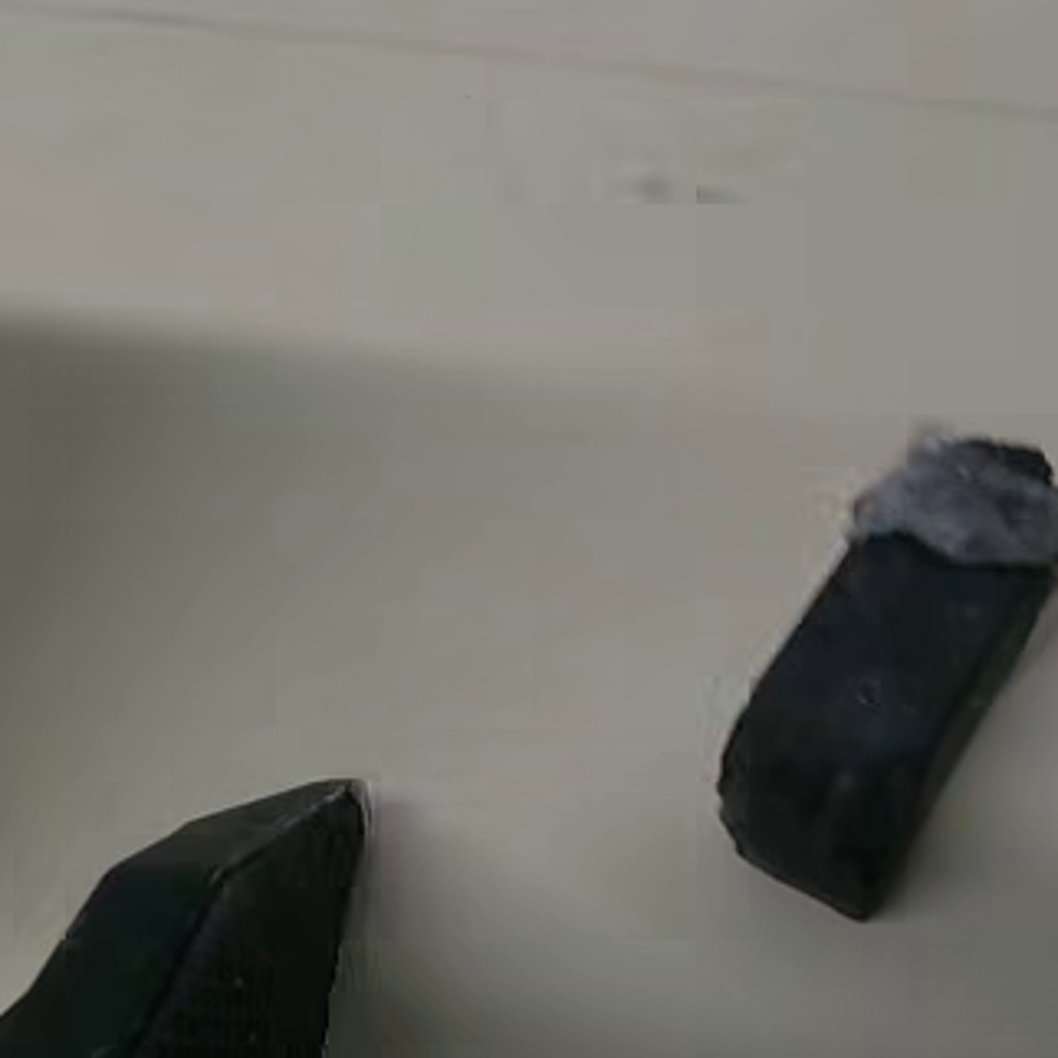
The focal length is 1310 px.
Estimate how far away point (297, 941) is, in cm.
8.3
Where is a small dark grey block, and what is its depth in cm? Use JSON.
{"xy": [892, 691], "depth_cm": 9.2}
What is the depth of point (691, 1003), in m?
0.096
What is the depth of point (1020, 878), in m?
0.099
